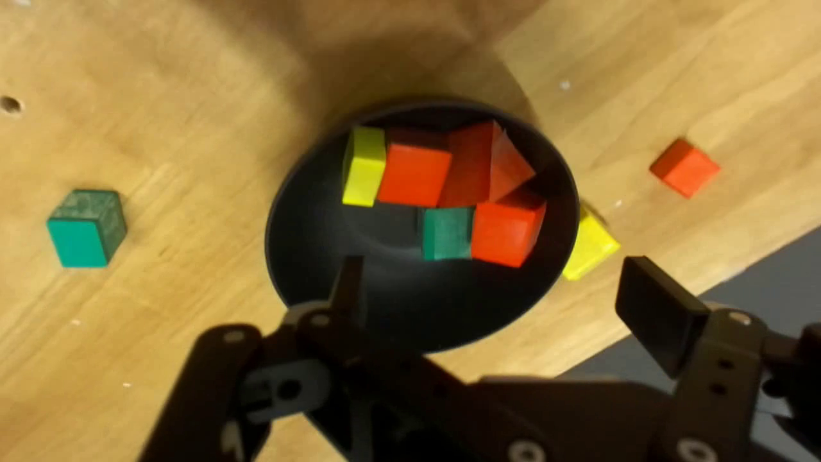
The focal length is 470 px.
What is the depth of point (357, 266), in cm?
14.4
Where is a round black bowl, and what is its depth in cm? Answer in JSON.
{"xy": [308, 257], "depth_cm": 29.4}
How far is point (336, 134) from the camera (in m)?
0.230
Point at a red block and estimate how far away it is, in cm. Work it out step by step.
Pixel: (507, 231)
Endpoints: (472, 230), (536, 236)
Size in the image = sqrt((536 - 472)^2 + (236 - 230)^2) = 64 px
Real size: about 3.8 cm
Distance = focal length * real size / size in the image = 470 * 3.8 / 64 = 27.9 cm
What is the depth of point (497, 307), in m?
0.301
